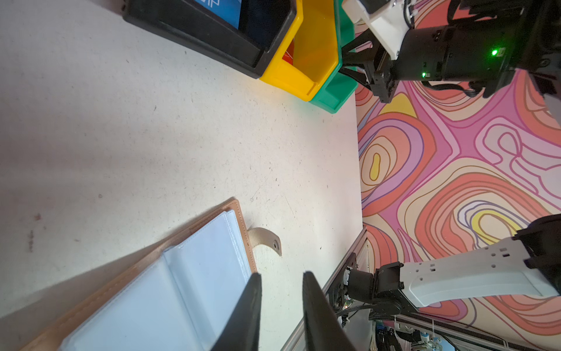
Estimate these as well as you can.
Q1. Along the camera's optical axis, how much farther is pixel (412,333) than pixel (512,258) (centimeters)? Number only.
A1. 56.8

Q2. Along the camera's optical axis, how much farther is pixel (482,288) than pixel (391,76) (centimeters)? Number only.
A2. 4.3

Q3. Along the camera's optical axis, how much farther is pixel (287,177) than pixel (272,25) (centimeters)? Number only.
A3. 11.6

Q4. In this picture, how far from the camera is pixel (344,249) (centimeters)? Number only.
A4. 52.0

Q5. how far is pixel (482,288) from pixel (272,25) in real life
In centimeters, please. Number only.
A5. 46.7

